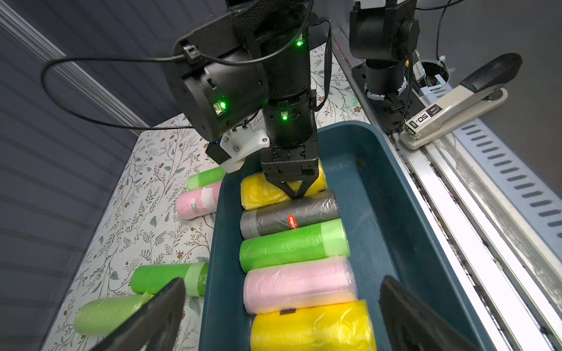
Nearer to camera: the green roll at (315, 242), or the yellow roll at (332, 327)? That's the yellow roll.
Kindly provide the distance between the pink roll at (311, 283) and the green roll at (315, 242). Roughly 4.4 centimetres.
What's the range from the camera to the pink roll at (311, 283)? I'd estimate 21.3 centimetres.
